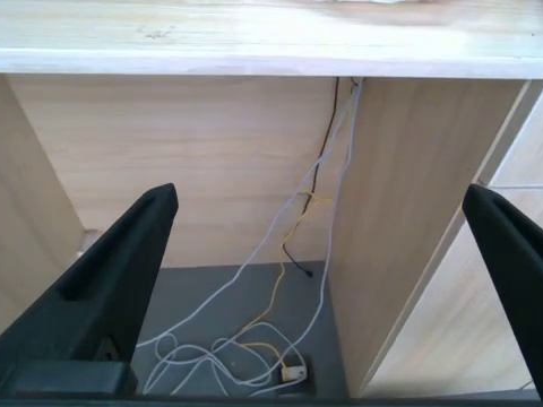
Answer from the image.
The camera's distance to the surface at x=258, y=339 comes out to 1094 millimetres.
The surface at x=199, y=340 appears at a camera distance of 1092 millimetres.
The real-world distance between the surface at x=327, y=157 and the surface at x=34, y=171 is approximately 673 millimetres.
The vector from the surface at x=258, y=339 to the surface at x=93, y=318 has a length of 1084 millimetres.
